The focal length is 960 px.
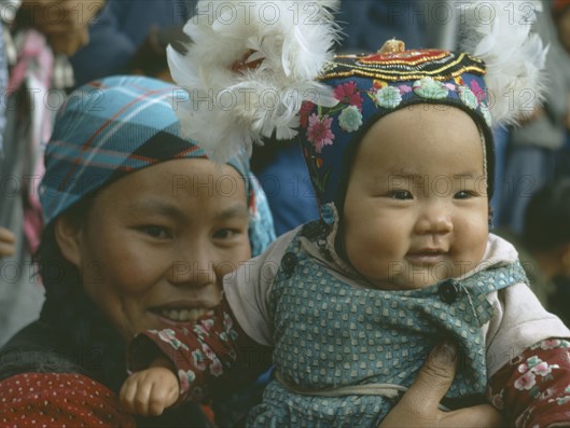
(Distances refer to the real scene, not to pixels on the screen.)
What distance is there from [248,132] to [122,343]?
719 mm

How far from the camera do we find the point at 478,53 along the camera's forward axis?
2201 millimetres

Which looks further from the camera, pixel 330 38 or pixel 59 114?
pixel 59 114

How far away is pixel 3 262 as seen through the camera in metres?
3.80

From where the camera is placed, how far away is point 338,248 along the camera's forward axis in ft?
6.87

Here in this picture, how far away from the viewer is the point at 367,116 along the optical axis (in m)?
2.00

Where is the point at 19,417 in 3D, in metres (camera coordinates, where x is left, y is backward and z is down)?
(0.58, -2.09, 0.44)

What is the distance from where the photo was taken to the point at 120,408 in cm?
220

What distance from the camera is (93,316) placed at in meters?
2.50

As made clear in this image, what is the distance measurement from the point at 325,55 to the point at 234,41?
20cm

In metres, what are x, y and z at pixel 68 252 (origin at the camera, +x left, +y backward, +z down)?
(0.59, -2.61, 0.11)

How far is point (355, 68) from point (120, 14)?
2.53 meters

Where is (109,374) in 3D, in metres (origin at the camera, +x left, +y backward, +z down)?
(0.43, -2.37, 0.40)

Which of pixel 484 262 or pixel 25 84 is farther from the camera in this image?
pixel 25 84

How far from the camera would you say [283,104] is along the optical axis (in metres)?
2.01

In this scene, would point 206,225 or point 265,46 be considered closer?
point 265,46

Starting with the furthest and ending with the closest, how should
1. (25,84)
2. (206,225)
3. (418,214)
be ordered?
(25,84), (206,225), (418,214)

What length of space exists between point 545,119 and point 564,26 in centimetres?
112

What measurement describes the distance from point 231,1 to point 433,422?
0.97 meters

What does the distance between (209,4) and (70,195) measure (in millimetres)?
789

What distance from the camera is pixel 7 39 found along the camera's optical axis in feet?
11.5

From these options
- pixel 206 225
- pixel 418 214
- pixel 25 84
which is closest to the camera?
pixel 418 214

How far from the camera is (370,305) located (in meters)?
1.99
